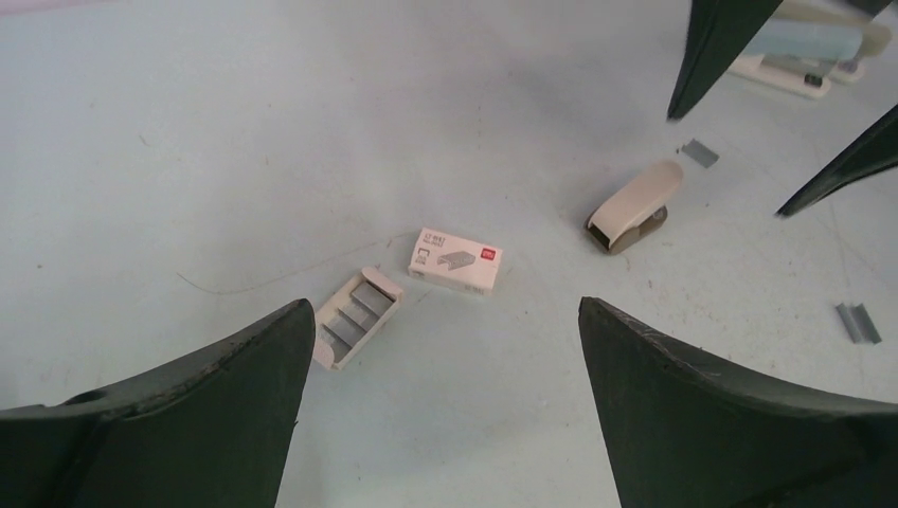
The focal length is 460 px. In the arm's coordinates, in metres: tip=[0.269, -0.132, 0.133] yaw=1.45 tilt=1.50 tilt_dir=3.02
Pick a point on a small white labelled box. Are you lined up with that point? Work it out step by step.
Small white labelled box: pixel (456, 261)
Going straight down, the gripper lands at: (443, 417)
Error right in the image ~ 0.007 m
Error up in the image ~ 0.090 m
Image right, in the arm's axes = (cos(yaw), sin(yaw)) = (cos(1.45), sin(1.45)) = (0.121, 0.993)
Image up, in the arm's axes = (-sin(yaw), cos(yaw)) = (-0.993, 0.121)
Move = error right * image right + error up * image up = 0.007 * (0.121, 0.993) + 0.090 * (-0.993, 0.121) = (-0.089, 0.018) m
New position = tip + move = (0.269, -0.132) + (-0.089, 0.018) = (0.180, -0.114) m
Distance to move = sqrt((-0.089)**2 + 0.018**2) = 0.091 m
Lined up (within 0.02 m)? 0.091 >= 0.02, so no
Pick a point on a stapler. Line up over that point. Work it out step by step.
Stapler: pixel (631, 214)
Going straight down, the gripper lands at: (443, 417)
Error right in the image ~ 0.118 m
Error up in the image ~ 0.116 m
Image right, in the arm's axes = (cos(yaw), sin(yaw)) = (cos(1.45), sin(1.45)) = (0.121, 0.993)
Image up, in the arm's axes = (-sin(yaw), cos(yaw)) = (-0.993, 0.121)
Move = error right * image right + error up * image up = 0.118 * (0.121, 0.993) + 0.116 * (-0.993, 0.121) = (-0.101, 0.131) m
New position = tip + move = (0.269, -0.132) + (-0.101, 0.131) = (0.168, -0.001) m
Distance to move = sqrt((-0.101)**2 + 0.131**2) = 0.165 m
Lined up before moving (within 0.02 m)? 0.165 >= 0.02, so no
